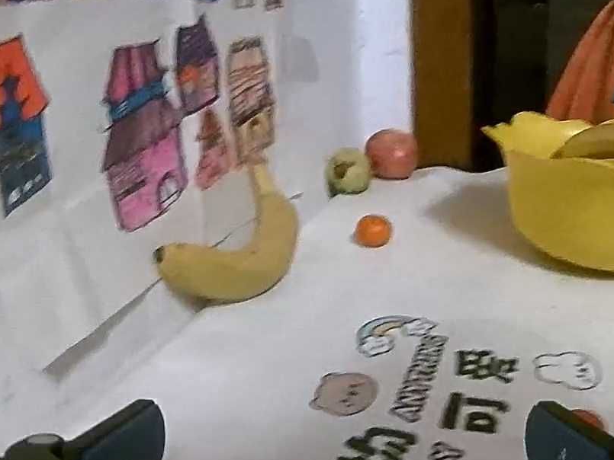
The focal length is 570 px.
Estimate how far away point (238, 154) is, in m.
0.426
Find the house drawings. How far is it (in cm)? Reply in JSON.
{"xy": [127, 99], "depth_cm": 30.2}
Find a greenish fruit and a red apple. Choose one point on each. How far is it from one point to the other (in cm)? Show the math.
Greenish fruit: at (346, 171), depth ≈ 61.7 cm
Red apple: at (392, 152), depth ≈ 66.4 cm
Offset across the image ≈ 6.3 cm
Depth offset = 66.4 − 61.7 = 4.7 cm
Distance = √(offset across the image² + depth offset²) = √(6.3² + 4.7²) = 7.9 cm
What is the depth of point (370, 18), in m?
0.685
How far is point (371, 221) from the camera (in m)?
0.493
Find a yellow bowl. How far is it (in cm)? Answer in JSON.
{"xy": [608, 221], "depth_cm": 37.5}
